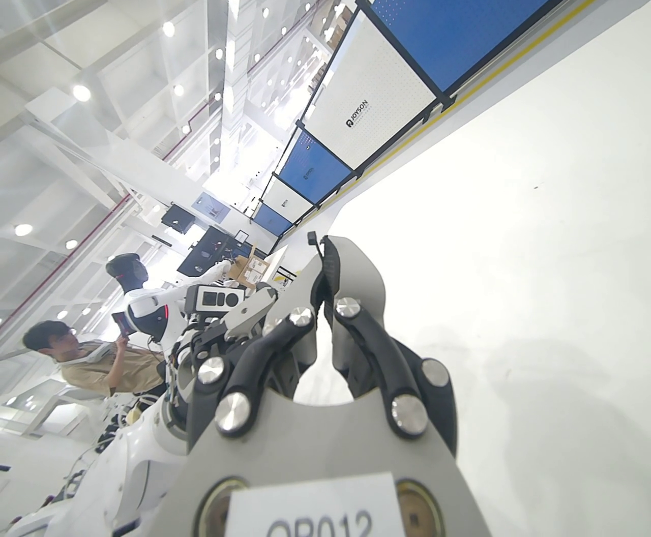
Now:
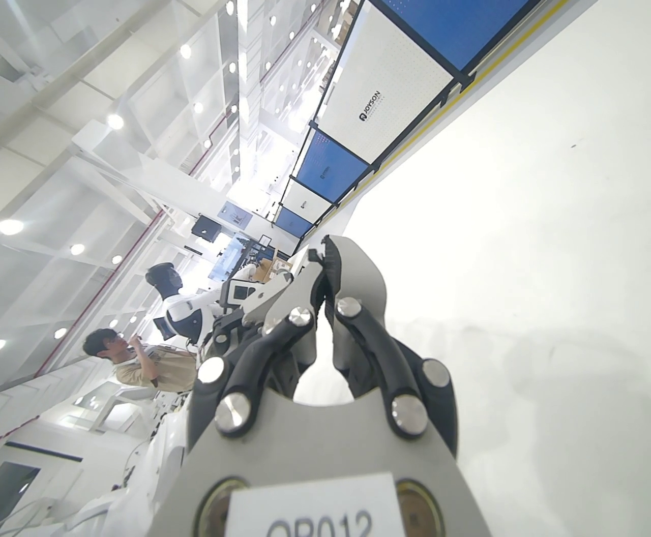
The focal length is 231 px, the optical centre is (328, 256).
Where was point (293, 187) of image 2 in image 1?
[275, 185]
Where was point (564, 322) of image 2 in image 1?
[532, 341]
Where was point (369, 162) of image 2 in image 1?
[352, 168]
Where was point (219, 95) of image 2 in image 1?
[203, 81]
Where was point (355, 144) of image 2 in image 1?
[340, 148]
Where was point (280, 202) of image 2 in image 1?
[261, 198]
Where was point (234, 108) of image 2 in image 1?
[217, 95]
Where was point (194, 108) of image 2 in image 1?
[174, 90]
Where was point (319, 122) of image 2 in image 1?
[306, 122]
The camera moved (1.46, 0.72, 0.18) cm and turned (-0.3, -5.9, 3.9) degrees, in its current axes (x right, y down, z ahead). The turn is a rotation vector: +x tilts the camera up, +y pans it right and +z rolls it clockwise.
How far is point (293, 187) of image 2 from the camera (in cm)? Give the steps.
In image 1: (275, 185)
Lens distortion: small
Without the rotation = (275, 185) rotated by (0.3, 5.9, -3.9) degrees = (295, 188)
Parallax in x = 295 - 293 = 2 px, too small to triangulate
Depth ≈ 431.7 cm
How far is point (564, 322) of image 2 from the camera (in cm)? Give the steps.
In image 1: (532, 341)
Lens distortion: small
Without the rotation = (532, 341) rotated by (0.3, 5.9, -3.9) degrees = (584, 332)
Parallax in x = 584 - 564 = 20 px
Pixels from centre = 584 - 328 = 256 px
Depth = (focal length × move right - pixels from centre × move ahead) / parallax = (231 × 1.46 - 256 × 0.18) / 20 = (337.26 - 46.08) / 20 = 291.18 / 20 = 14.6 cm
